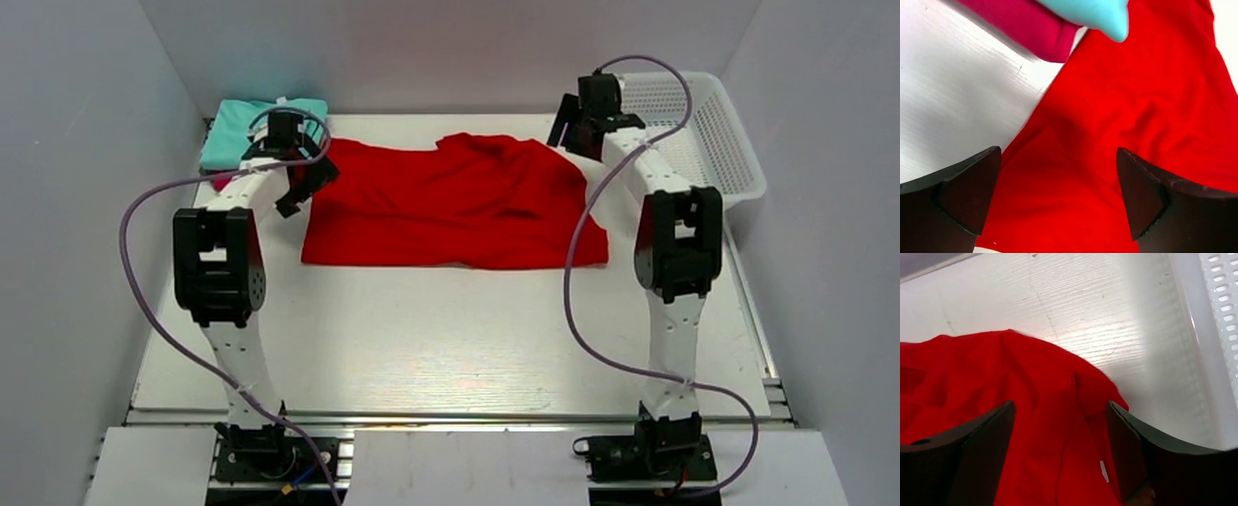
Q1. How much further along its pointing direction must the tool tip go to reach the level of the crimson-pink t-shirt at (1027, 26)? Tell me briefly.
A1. Approximately 4.3 cm.

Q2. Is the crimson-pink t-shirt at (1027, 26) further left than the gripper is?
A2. Yep

